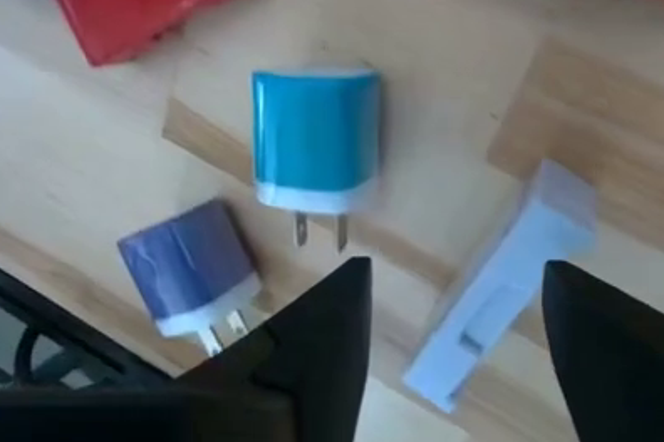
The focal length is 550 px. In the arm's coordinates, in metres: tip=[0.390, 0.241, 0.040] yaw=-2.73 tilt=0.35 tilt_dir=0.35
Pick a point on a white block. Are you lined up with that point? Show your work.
White block: pixel (500, 287)
Where the gripper would land: (483, 240)
Gap right in the picture ≈ 0.005 m
Gap up in the picture ≈ -0.008 m
Picture right, in the arm's axes = (cos(yaw), sin(yaw)) = (cos(-2.73), sin(-2.73)) = (-0.916, -0.400)
Picture up, in the arm's axes = (-sin(yaw), cos(yaw)) = (0.400, -0.916)
Move = gap right · picture right + gap up · picture up = 0.005 · (-0.916, -0.400) + (-0.008) · (0.400, -0.916) = (-0.008, 0.005) m
New position = tip + move = (0.390, 0.241) + (-0.008, 0.005) = (0.382, 0.246) m
Distance to move = √((-0.008)² + 0.005²) = 0.009 m
Lined up (within 0.02 m)? 0.009 < 0.02, so yes
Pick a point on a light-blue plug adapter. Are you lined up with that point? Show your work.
Light-blue plug adapter: pixel (311, 138)
Where the gripper would land: (483, 240)
Gap right in the picture ≈ -0.043 m
Gap up in the picture ≈ 0.022 m
Picture right, in the arm's axes = (cos(yaw), sin(yaw)) = (cos(-2.73), sin(-2.73)) = (-0.916, -0.400)
Picture up, in the arm's axes = (-sin(yaw), cos(yaw)) = (0.400, -0.916)
Move = gap right · picture right + gap up · picture up = -0.043 · (-0.916, -0.400) + 0.022 · (0.400, -0.916) = (0.048, -0.003) m
New position = tip + move = (0.390, 0.241) + (0.048, -0.003) = (0.438, 0.238) m
Distance to move = √(0.048² + (-0.003)²) = 0.048 m
Lined up (within 0.02 m)? 0.048 ≥ 0.02, so no
